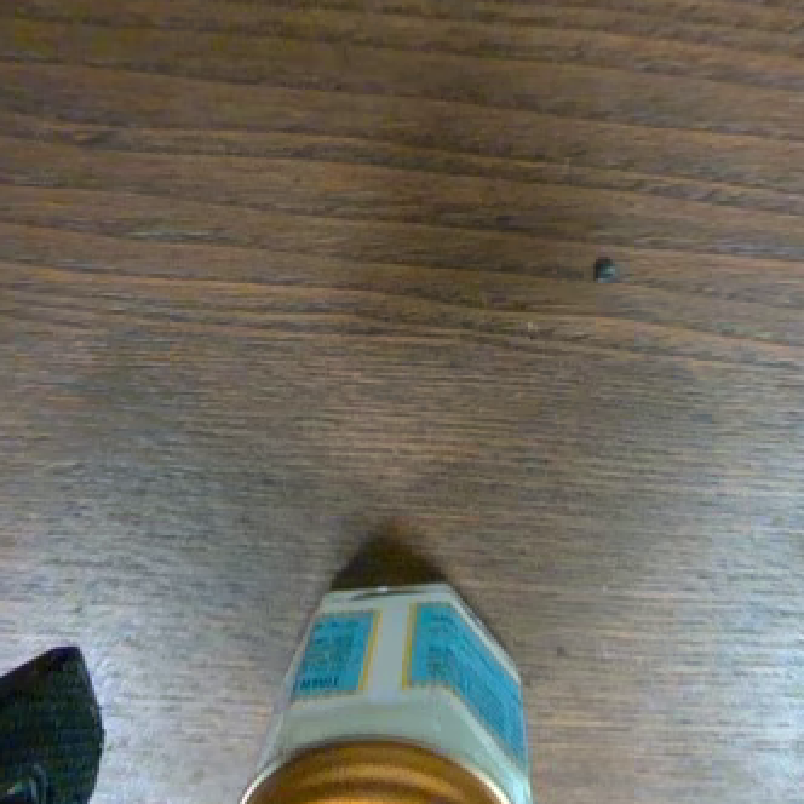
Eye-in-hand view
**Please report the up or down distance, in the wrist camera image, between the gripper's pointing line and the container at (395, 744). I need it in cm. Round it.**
1 down

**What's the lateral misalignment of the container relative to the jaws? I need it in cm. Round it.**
1 to the left

